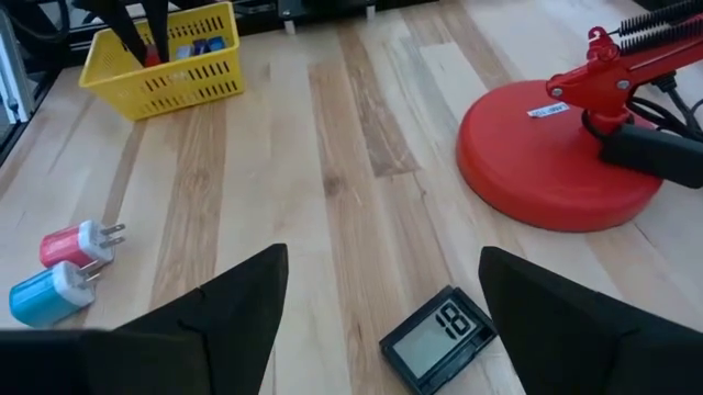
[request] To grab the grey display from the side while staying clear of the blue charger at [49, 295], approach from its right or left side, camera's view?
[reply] Right.
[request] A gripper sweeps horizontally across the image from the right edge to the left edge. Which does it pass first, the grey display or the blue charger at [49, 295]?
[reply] The grey display.
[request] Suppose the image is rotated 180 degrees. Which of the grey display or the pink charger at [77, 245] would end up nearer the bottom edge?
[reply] The pink charger.
